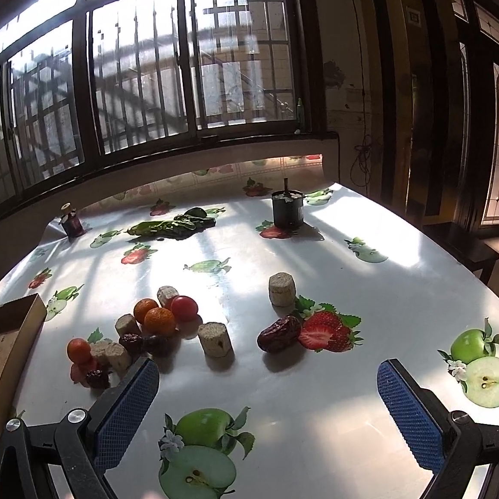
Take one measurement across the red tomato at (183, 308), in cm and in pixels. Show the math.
Physical size ≈ 3.3 cm
Edge pixels: (169, 308), (198, 308)
Apparent size = 198 - 169 = 29 px
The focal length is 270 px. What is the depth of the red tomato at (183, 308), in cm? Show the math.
Depth = focal length * physical size / apparent size = 270 * 3.3 / 29 = 30.7 cm
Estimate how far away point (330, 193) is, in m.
0.598
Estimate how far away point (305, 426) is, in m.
0.184
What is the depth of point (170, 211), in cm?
64.3
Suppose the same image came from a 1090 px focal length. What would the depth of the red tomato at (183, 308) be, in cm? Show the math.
Depth = focal length * physical size / apparent size = 1090 * 3.3 / 29 = 124.0 cm
